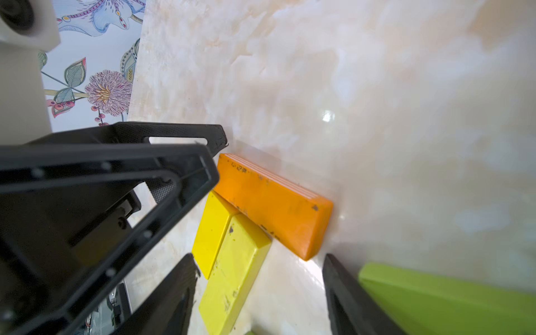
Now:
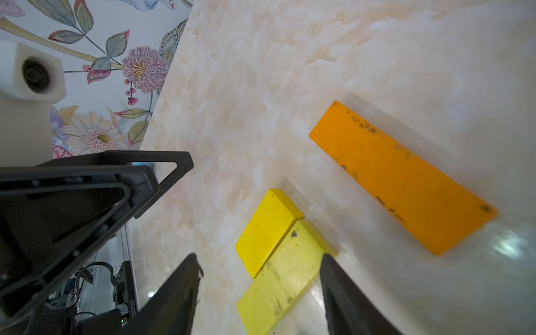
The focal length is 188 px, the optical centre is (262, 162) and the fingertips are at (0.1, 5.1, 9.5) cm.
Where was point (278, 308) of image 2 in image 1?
[227, 303]
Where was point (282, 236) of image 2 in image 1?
[223, 233]
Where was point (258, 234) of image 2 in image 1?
[206, 235]
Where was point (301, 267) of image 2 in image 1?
[239, 260]
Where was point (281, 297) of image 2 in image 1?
[228, 293]
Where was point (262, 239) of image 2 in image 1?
[210, 240]
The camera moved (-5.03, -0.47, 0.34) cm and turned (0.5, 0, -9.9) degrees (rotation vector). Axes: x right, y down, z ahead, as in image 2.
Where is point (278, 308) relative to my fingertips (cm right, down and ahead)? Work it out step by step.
Same point in image 1: (227, 303)
Lens distortion: small
With the camera's turn undone = (227, 303) rotated by (-0.5, 0, 9.9) degrees = (203, 297)
Shift in x = 203 - 278 = -75 px
Pixels from centre = 203 - 262 = -59 px
Depth = (focal length * move right - pixels from centre * move ahead) / shift = (188 * (-5.03) - (-59) * 0.34) / (-75) = (-945.64 - (-20.06)) / (-75) = -925.58 / (-75) = 12.3 cm
Right of the camera ~ 1.0 cm
Down from the camera ~ 8.9 cm
Offset = (right, down, depth) - fingertips = (1.0, 8.9, 12.3) - (0.1, 5.1, 9.5) = (0.9, 3.8, 2.8) cm
Between the fingers? no
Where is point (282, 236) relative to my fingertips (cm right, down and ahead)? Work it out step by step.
Same point in image 1: (223, 233)
Lens distortion: small
With the camera's turn undone = (223, 233) rotated by (-0.5, 0, 9.9) degrees = (211, 227)
Shift in x = 211 - 282 = -71 px
Pixels from centre = 211 - 262 = -51 px
Depth = (focal length * move right - pixels from centre * move ahead) / shift = (188 * (-5.03) - (-51) * 0.34) / (-71) = (-945.64 - (-17.34)) / (-71) = -928.3 / (-71) = 13.1 cm
Right of the camera ~ 1.4 cm
Down from the camera ~ 4.8 cm
Offset = (right, down, depth) - fingertips = (1.4, 4.8, 13.1) - (0.1, 5.1, 9.5) = (1.3, -0.3, 3.6) cm
Between the fingers? no
